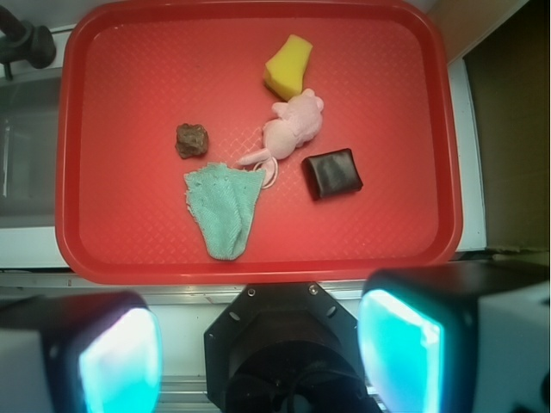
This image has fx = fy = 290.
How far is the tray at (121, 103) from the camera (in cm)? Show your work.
True size ≈ 40.2 cm
Edges: (58, 142), (455, 142)
Size in pixels = 455 − 58 = 397 px
Depth = focal length × true size / size in pixels = 290 × 40.2 / 397 = 29.4 cm
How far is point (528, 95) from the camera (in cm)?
23.8
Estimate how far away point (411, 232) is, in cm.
28.8
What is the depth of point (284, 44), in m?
0.266
